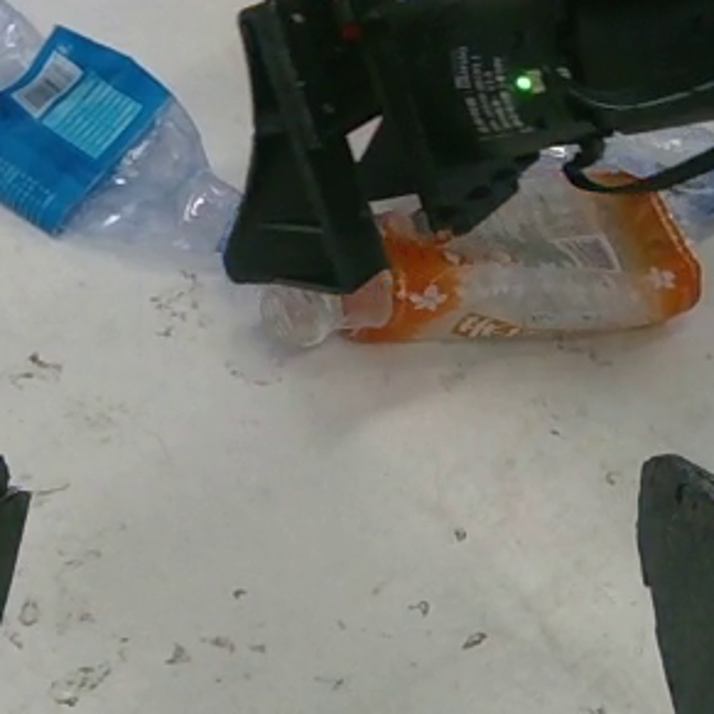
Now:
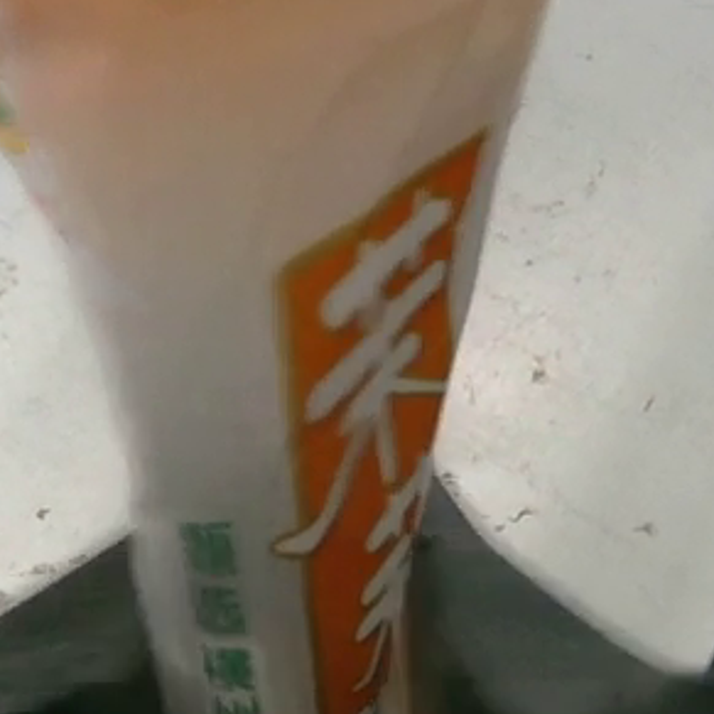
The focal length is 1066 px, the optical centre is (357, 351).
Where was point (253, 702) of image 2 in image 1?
moved
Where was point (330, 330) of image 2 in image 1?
moved
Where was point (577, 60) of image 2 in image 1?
out of view
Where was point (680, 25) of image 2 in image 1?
out of view
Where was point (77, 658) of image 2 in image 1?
on the gripper
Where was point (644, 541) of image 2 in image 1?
out of view
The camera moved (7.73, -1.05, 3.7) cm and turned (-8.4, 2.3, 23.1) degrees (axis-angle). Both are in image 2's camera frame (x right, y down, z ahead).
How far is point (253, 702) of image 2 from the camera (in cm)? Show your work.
In image 1: it moved, so can't triangulate
Estimated depth ≈ 7.8 cm
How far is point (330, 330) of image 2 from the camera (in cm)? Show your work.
In image 1: it moved, so can't triangulate
Estimated depth ≈ 6.1 cm
